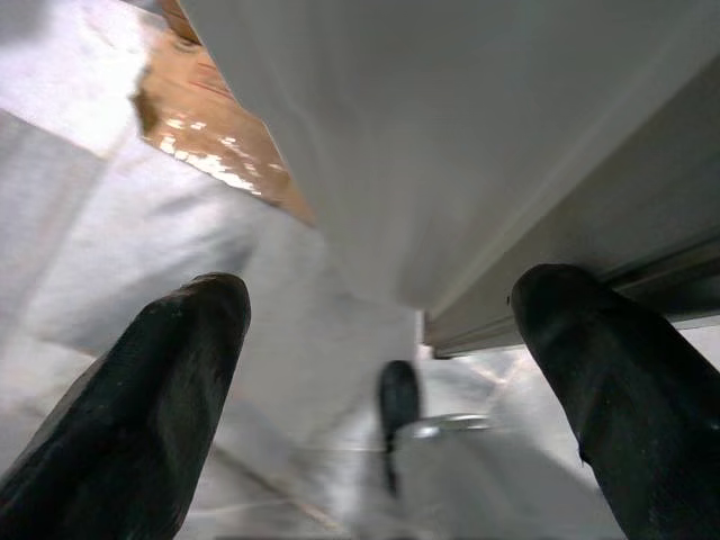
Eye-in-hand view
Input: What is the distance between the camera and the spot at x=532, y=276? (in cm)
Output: Roughly 9.5 cm
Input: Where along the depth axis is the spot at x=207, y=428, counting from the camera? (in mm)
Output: Roughly 79 mm
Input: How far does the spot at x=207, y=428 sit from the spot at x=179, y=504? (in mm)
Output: Roughly 13 mm
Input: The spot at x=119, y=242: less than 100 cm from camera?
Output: Yes
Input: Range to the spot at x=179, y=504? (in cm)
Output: Roughly 6.9 cm
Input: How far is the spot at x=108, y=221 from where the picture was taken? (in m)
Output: Roughly 0.746 m
